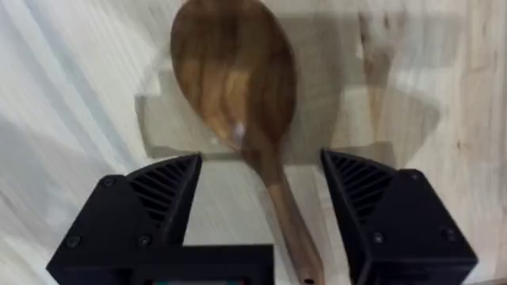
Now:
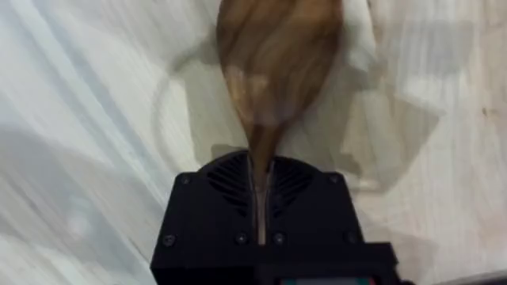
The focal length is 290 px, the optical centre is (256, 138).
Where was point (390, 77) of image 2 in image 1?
[376, 107]
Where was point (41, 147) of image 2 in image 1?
[23, 146]
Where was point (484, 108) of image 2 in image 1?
[459, 142]
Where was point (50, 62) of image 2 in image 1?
[38, 64]
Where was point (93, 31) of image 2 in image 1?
[85, 37]
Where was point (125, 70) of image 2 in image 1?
[116, 78]
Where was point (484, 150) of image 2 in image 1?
[455, 180]
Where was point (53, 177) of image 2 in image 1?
[33, 176]
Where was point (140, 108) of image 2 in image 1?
[129, 116]
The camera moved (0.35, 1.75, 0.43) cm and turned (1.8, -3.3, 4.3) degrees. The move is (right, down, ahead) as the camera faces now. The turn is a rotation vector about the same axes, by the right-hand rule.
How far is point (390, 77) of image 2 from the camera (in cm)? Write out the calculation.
Same point in image 1: (376, 107)
Lens distortion: small
With the camera's turn undone = (376, 107) rotated by (-1.8, 3.3, -4.3) degrees = (393, 106)
Disparity in y = 106 - 77 = 29 px
Pixels from centre = 106 - 138 = -32 px
Depth = (focal length * move down - pixels from centre * move ahead) / disparity = (290 * 1.75 - (-32) * 0.43) / 29 = (507.5 - (-13.76)) / 29 = 521.26 / 29 = 18.0 cm
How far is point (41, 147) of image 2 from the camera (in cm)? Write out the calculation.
Same point in image 1: (23, 146)
Lens distortion: small
With the camera's turn undone = (23, 146) rotated by (-1.8, 3.3, -4.3) degrees = (50, 171)
Disparity in y = 171 - 147 = 24 px
Pixels from centre = 171 - 138 = 33 px
Depth = (focal length * move down - pixels from centre * move ahead) / disparity = (290 * 1.75 - 33 * 0.43) / 24 = (507.5 - 14.19) / 24 = 493.31 / 24 = 20.6 cm
